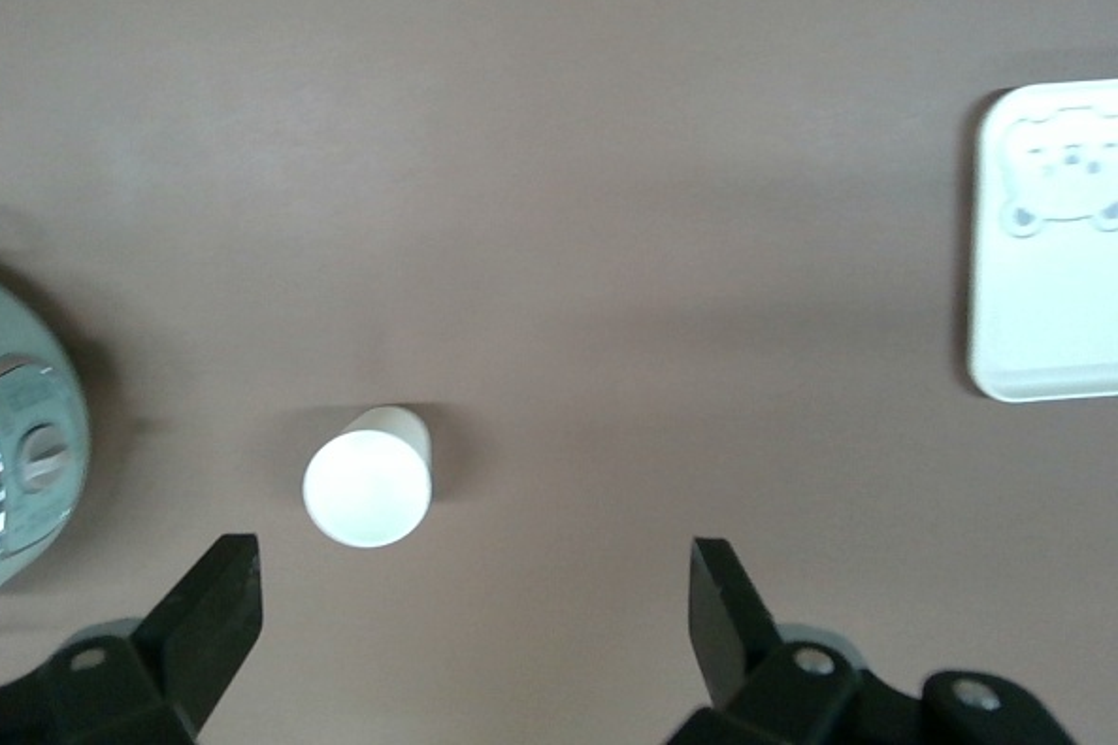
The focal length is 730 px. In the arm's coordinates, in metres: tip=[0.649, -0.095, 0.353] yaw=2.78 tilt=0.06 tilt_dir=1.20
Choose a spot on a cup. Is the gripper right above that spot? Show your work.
Cup: pixel (370, 483)
Where the gripper would land: (506, 316)
Gap right in the picture ≈ -0.084 m
Gap up in the picture ≈ -0.089 m
Picture right, in the arm's axes = (cos(yaw), sin(yaw)) = (cos(2.78), sin(2.78)) = (-0.935, 0.354)
Picture up, in the arm's axes = (-sin(yaw), cos(yaw)) = (-0.354, -0.935)
Move = gap right * picture right + gap up * picture up = -0.084 * (-0.935, 0.354) + (-0.089) * (-0.354, -0.935) = (0.110, 0.053) m
Target = tip + move = (0.649, -0.095) + (0.110, 0.053) = (0.759, -0.042) m
Length of the move = sqrt(0.110^2 + 0.053^2) = 0.122 m
Lined up (within 0.02 m)? 0.122 >= 0.02, so no
